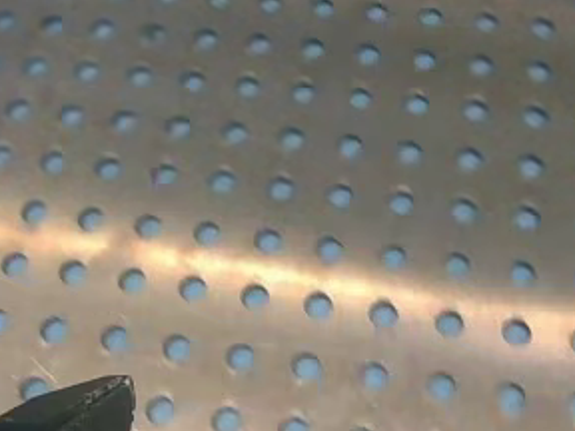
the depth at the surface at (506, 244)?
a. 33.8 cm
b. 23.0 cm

b

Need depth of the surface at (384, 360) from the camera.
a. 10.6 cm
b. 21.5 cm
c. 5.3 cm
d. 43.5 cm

b

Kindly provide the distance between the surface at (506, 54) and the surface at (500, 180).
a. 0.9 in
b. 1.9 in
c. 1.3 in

b

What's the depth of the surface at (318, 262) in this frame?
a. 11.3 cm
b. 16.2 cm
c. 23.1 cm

c

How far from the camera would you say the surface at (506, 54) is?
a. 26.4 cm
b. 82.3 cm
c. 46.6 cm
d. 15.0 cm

a

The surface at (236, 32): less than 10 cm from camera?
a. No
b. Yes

a

